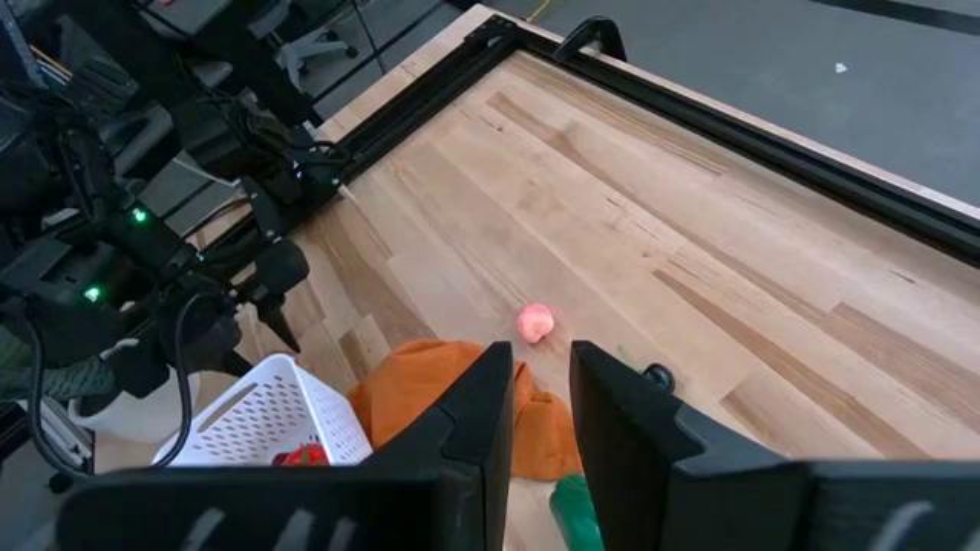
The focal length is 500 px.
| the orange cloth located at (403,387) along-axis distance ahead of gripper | 26 cm |
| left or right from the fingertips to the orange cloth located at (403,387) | left |
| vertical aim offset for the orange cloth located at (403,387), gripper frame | down 18 cm |
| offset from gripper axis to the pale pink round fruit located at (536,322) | right 2 cm, down 13 cm |
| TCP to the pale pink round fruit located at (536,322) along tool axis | 28 cm |
